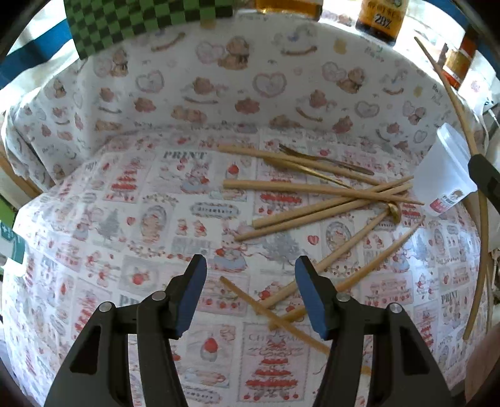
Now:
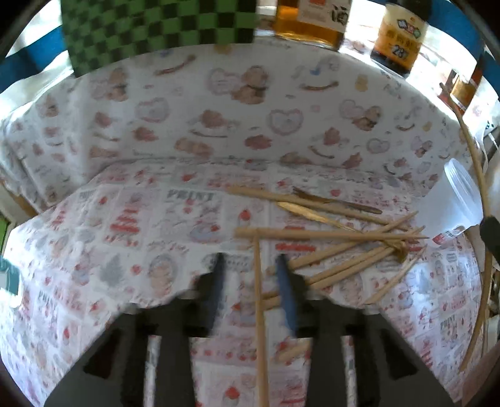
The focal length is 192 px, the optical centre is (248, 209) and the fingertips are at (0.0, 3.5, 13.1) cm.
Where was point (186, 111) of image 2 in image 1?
[179, 80]
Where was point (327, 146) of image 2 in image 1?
[314, 108]
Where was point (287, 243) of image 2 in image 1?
[273, 194]
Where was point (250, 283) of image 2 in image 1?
[234, 229]
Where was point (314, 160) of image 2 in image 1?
[303, 123]
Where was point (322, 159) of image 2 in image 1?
[311, 123]
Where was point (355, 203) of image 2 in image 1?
[345, 162]
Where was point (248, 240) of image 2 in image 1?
[235, 190]
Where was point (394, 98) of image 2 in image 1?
[377, 61]
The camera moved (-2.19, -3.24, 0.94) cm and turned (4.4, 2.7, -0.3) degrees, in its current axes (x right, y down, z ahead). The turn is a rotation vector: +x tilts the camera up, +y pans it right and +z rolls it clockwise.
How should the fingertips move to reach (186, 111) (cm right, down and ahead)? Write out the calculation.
Same point in image 1: (179, 80)
Lens distortion: too large to triangulate
Estimated depth ≈ 16.2 cm
Right of the camera ≈ -6.1 cm
Down from the camera ≈ -9.5 cm
Offset = (right, down, depth) − fingertips = (-6.1, -9.5, 16.2) − (0.0, 3.5, 13.1) = (-6.1, -13.0, 3.1) cm
Would the fingertips close on that exact spot? no
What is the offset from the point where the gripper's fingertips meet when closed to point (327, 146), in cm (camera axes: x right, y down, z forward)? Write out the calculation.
Same point in image 1: (314, 108)
Lens distortion: too large to triangulate
Estimated depth ≈ 20.6 cm
Right of the camera ≈ 9.2 cm
Down from the camera ≈ -7.4 cm
Offset = (right, down, depth) − fingertips = (9.2, -7.4, 20.6) − (0.0, 3.5, 13.1) = (9.2, -10.9, 7.5) cm
Would the fingertips close on that exact spot? no
